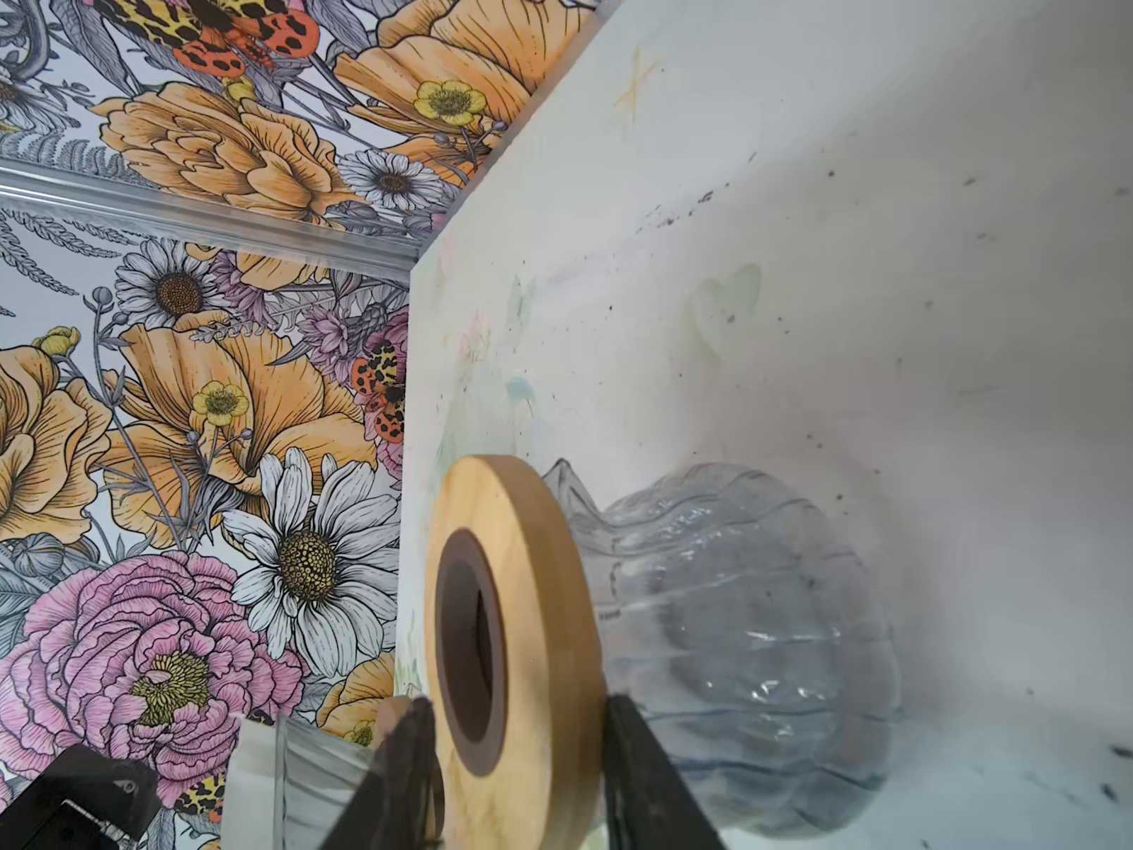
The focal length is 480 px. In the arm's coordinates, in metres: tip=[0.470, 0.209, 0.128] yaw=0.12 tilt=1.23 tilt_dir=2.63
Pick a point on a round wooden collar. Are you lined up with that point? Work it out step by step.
Round wooden collar: pixel (514, 650)
Going straight down, the gripper lands at: (530, 719)
Offset right in the image ≈ -0.007 m
Offset up in the image ≈ 0.011 m
Image right, in the arm's axes = (cos(yaw), sin(yaw)) = (cos(0.12), sin(0.12)) = (0.993, 0.120)
Image up, in the arm's axes = (-sin(yaw), cos(yaw)) = (-0.120, 0.993)
Move = offset right × image right + offset up × image up = -0.007 × (0.993, 0.120) + 0.011 × (-0.120, 0.993) = (-0.008, 0.010) m
Goal = tip + move = (0.470, 0.209) + (-0.008, 0.010) = (0.462, 0.219) m
Length of the move = √((-0.008)² + 0.010²) = 0.013 m
Lined up (within 0.02 m)? 0.013 < 0.02, so yes
